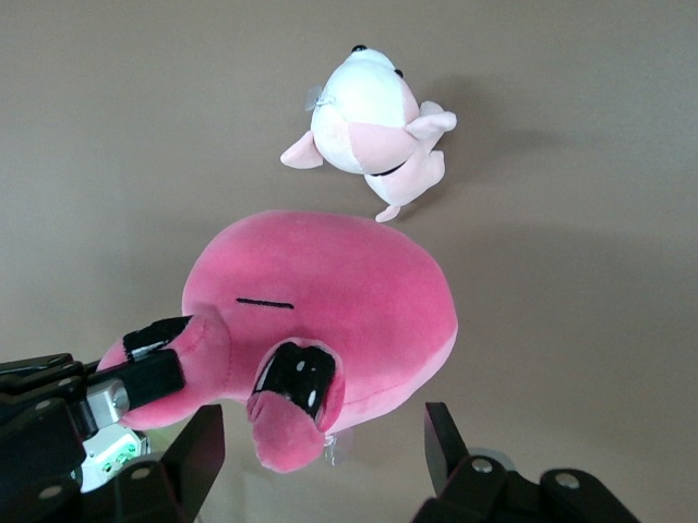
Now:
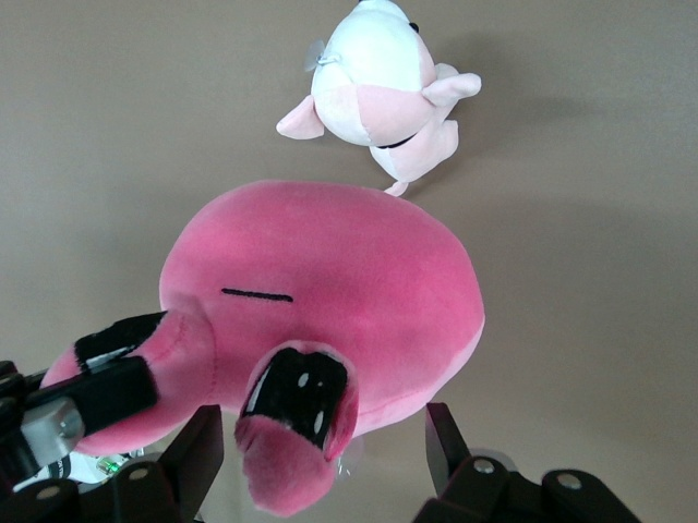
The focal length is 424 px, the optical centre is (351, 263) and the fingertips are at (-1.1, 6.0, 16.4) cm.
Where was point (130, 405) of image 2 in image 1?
[163, 388]
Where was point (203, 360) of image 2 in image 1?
[221, 354]
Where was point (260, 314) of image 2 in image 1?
[267, 318]
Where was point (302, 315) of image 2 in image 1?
[301, 319]
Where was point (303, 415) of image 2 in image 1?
[300, 391]
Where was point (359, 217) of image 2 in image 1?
[349, 241]
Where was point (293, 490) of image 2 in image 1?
[291, 448]
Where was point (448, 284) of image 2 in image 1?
[423, 297]
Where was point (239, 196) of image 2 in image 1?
[250, 223]
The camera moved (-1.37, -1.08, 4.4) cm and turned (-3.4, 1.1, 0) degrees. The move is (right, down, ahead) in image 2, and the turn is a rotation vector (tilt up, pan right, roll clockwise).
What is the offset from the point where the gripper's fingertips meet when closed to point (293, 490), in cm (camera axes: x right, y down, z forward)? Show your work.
In image 1: (291, 448)
Lens distortion: small
Without the rotation = (291, 448) rotated by (3.4, -1.1, 0) degrees = (284, 419)
Shift in y = 419 - 490 = -71 px
Pixels from centre = 419 - 263 = 156 px
Depth = (focal length * move down - pixels from centre * move ahead) / shift = (424 * (-1.08) - 156 * 4.4) / (-71) = (-457.92 - 686.4) / (-71) = -1144.32 / (-71) = 16.1 cm
Right of the camera ≈ -2.2 cm
Down from the camera ≈ 8.8 cm
Offset = (right, down, depth) - fingertips = (-2.2, 8.8, 16.1) - (-1.1, 6.0, 16.4) = (-1.1, 2.8, -0.3) cm
Between the fingers? no
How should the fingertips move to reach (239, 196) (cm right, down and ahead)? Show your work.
In image 1: (250, 223)
Lens distortion: small
Without the rotation = (250, 223) rotated by (3.4, -1.1, 0) degrees = (241, 197)
Shift in x = 241 - 239 = 2 px, too small to triangulate
Estimated depth ≈ 21.2 cm
Right of the camera = (x - centre x) * depth / focal length = (239 - 351) * 21.2 / 424 = -5.6 cm
Down from the camera = (y - centre y) * depth / focal length = (196 - 263) * 21.2 / 424 = -3.3 cm
Offset = (right, down, depth) - fingertips = (-5.6, -3.3, 21.2) - (-1.1, 6.0, 16.4) = (-4.5, -9.3, 4.8) cm
Between the fingers? no
